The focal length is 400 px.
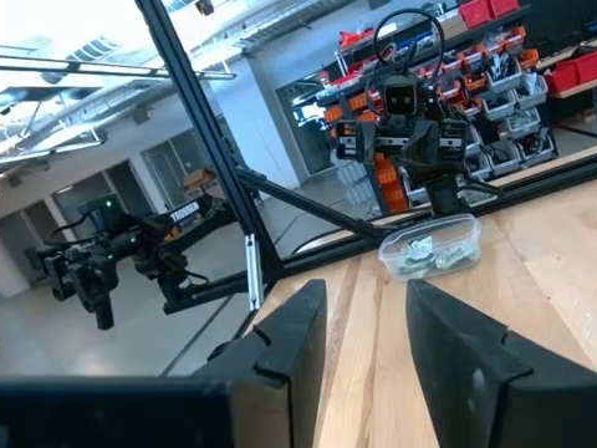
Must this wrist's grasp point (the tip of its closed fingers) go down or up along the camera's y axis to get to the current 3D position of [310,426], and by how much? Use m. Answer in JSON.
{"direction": "down", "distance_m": 0.021}

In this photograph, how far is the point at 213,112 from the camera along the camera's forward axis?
2.475 ft

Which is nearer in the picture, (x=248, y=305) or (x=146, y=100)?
(x=248, y=305)

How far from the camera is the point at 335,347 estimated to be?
495 millimetres

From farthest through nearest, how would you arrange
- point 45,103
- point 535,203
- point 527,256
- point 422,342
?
point 45,103 → point 535,203 → point 527,256 → point 422,342

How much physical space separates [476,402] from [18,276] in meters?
6.303

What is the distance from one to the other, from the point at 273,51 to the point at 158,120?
5.651 feet

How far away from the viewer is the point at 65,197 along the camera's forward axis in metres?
5.252

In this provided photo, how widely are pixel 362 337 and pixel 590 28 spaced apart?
398.6 centimetres

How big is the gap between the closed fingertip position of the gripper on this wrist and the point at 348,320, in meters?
0.453

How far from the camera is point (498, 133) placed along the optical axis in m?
2.158

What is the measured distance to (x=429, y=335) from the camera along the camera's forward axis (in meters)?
0.085

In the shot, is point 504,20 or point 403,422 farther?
point 504,20

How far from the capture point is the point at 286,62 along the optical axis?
530.5 centimetres

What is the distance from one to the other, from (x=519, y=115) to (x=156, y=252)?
197.9 cm

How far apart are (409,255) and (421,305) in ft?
1.637

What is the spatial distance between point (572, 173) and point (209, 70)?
17.754 ft

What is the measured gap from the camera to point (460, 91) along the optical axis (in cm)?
215.5

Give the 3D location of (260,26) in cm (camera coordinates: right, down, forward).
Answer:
(-46.8, -246.4, 509.6)

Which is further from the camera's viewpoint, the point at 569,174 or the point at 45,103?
the point at 45,103

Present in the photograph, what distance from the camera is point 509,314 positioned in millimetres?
408

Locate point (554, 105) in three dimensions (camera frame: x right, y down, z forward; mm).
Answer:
(1410, -656, 2131)

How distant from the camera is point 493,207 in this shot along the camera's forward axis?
0.678m

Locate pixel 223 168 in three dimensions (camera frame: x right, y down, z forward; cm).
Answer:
(-13.8, -10.2, 76.2)

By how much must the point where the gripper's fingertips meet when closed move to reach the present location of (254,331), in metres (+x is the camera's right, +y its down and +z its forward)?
(-0.026, 0.000, -0.034)

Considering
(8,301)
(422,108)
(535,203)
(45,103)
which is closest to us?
(422,108)

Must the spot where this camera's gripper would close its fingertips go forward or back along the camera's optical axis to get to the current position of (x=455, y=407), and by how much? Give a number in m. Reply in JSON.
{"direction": "back", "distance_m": 0.035}
